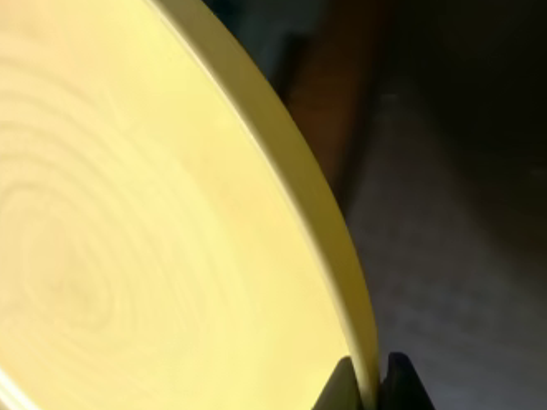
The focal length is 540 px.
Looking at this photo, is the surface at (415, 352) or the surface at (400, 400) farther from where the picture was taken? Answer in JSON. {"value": "surface at (415, 352)"}
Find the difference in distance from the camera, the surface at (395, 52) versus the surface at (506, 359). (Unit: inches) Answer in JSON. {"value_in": 3.3}
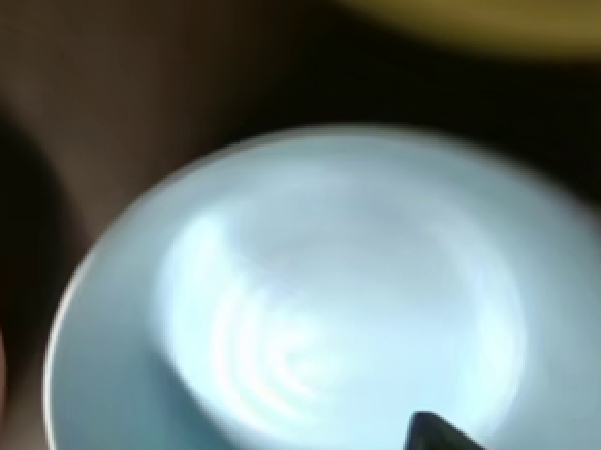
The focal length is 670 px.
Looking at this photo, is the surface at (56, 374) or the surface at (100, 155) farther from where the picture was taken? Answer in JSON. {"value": "surface at (100, 155)"}
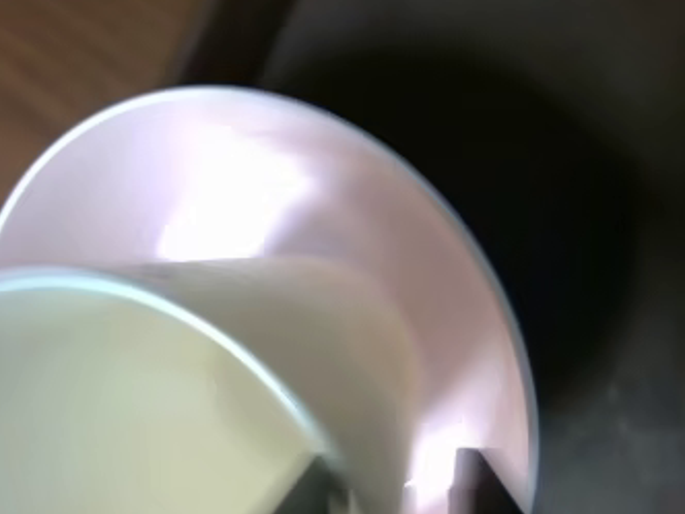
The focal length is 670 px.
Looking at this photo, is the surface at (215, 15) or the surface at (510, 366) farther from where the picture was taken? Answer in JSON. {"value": "surface at (215, 15)"}
